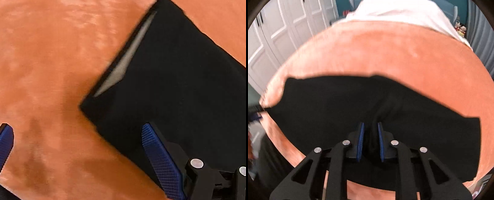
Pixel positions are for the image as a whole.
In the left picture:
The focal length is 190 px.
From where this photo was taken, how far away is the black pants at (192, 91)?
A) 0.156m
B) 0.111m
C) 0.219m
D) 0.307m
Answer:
A)
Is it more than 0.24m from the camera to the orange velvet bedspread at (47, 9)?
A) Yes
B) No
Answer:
B)
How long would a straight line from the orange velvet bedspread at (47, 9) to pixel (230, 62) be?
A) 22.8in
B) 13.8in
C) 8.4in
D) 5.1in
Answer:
C)
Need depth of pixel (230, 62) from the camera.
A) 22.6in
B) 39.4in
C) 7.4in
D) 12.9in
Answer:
C)
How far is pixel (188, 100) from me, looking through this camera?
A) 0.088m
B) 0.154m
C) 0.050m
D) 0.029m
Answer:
B)
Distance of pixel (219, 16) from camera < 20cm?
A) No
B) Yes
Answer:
A)
